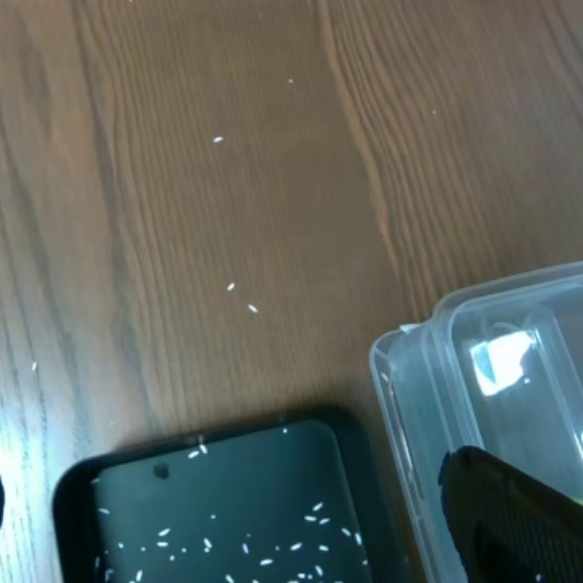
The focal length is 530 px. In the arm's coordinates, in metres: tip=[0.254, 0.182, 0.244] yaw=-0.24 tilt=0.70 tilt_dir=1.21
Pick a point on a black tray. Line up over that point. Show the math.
Black tray: at (225, 488)
Spot straight below the gripper: (176, 437)
Gap right in the image ≈ 0.031 m
Gap up in the image ≈ -0.030 m
Image right, in the arm's axes = (cos(yaw), sin(yaw)) = (cos(-0.24), sin(-0.24)) = (0.971, -0.238)
Image up, in the arm's axes = (-sin(yaw), cos(yaw)) = (0.238, 0.971)
Move = gap right × image right + gap up × image up = 0.031 × (0.971, -0.238) + (-0.030) × (0.238, 0.971) = (0.023, -0.037) m
Goal = tip + move = (0.254, 0.182) + (0.023, -0.037) = (0.277, 0.145) m
Distance to move = √(0.023² + (-0.037)²) = 0.044 m
Lined up already (within 0.02 m)? 0.044 ≥ 0.02, so no
